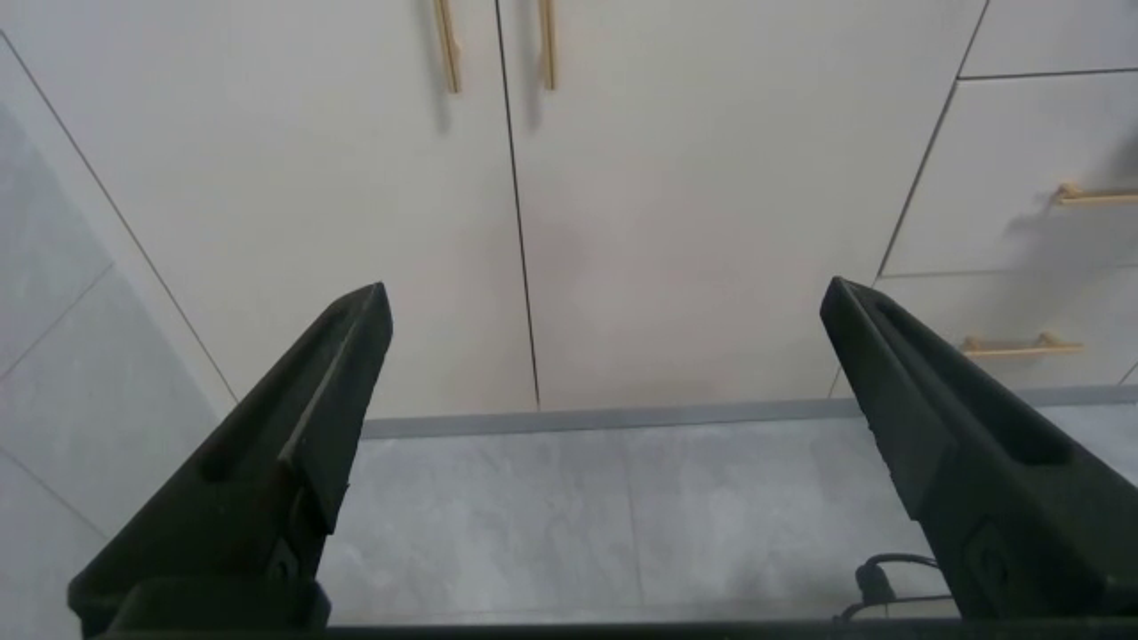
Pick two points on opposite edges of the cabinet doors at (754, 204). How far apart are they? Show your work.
Actual size ≈ 40.1 cm
Edges: (521, 204), (900, 204)
Size in pixels = 900 - 521 = 379 px
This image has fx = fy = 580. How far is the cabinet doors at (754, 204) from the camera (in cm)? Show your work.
Distance = focal length × actual size / size in pixels = 580 × 40.1 / 379 = 61.4 cm
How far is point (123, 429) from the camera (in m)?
0.603
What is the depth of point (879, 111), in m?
0.543
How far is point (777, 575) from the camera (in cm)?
74.2
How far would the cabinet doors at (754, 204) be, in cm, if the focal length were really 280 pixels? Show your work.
Distance = focal length × actual size / size in pixels = 280 × 40.1 / 379 = 29.6 cm
